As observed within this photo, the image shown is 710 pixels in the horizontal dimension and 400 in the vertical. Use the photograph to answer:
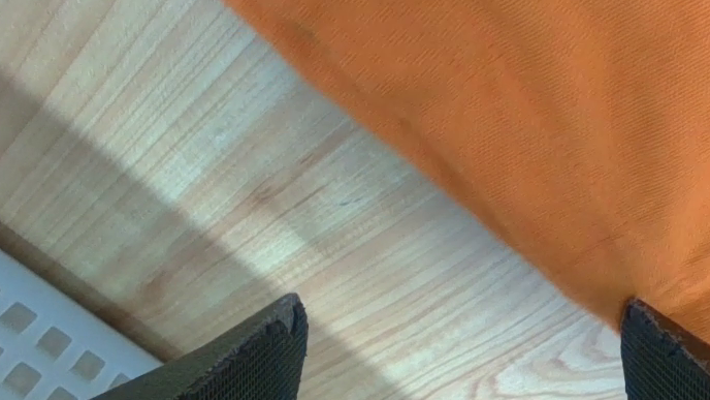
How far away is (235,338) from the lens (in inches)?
4.69

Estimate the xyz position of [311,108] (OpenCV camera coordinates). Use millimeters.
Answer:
(-8, -19, 143)

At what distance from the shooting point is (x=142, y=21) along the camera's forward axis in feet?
0.475

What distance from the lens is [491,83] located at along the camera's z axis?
0.400 feet

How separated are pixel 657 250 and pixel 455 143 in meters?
0.047

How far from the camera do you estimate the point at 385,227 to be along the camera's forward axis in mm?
157

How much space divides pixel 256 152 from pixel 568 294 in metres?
0.077

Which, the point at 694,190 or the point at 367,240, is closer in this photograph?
the point at 694,190

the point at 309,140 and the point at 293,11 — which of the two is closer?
the point at 293,11

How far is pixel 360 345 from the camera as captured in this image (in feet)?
0.609

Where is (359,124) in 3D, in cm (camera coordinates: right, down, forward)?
(0.2, -1.6, 14.2)

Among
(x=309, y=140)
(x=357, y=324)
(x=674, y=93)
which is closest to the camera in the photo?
(x=674, y=93)

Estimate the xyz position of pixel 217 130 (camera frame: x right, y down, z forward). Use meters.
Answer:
(-0.030, -0.015, 0.156)

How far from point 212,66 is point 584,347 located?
108mm

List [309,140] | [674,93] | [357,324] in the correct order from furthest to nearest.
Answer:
[357,324] > [309,140] > [674,93]

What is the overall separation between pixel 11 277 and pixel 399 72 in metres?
0.123

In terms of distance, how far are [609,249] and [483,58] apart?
1.94 inches

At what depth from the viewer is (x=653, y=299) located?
5.41 inches

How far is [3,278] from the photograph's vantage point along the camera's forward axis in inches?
7.39

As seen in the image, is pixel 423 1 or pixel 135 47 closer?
pixel 423 1

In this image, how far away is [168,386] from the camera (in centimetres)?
9.7

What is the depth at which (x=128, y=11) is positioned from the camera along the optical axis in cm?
14.5

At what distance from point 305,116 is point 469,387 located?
0.291 ft
